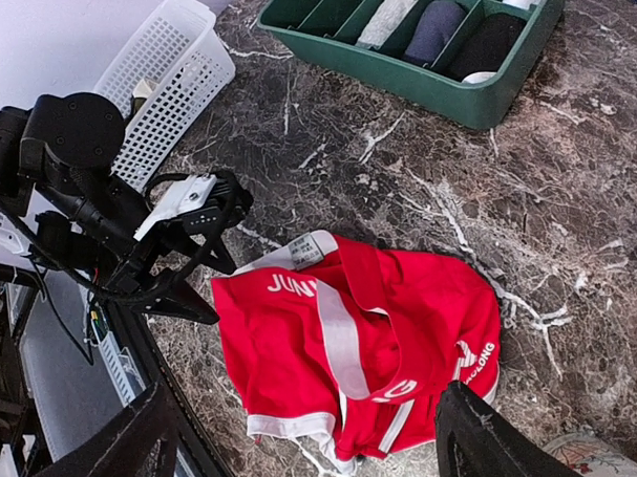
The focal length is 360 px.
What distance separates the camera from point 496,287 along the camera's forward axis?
0.877ft

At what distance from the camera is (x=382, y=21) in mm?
318

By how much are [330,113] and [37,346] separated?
825 millimetres

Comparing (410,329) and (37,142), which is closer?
(37,142)

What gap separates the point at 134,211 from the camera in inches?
10.53

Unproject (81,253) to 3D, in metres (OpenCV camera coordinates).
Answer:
(-0.393, 0.024, 0.508)

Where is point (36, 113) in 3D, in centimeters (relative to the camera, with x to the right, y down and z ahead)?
(-17.7, -7.9, 16.8)

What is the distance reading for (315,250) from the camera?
1.142ft

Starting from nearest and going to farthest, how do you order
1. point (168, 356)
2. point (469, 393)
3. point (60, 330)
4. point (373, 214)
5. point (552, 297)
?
1. point (469, 393)
2. point (552, 297)
3. point (373, 214)
4. point (168, 356)
5. point (60, 330)

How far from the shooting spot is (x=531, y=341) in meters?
0.243

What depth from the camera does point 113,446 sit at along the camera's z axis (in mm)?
60

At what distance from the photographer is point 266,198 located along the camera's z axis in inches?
15.97

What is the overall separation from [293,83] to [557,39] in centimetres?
32.4

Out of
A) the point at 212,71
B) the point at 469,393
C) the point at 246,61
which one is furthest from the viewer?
the point at 246,61

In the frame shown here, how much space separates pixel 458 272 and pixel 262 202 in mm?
231

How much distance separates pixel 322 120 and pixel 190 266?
229mm

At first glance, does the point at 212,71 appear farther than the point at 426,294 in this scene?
Yes

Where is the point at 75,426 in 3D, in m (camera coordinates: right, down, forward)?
(-0.449, 0.351, 0.498)

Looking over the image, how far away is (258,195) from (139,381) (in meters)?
0.307

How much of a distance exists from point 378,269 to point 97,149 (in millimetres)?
234

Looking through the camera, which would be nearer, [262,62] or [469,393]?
[469,393]

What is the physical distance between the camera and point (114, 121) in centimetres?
20.3

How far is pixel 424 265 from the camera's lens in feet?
0.950
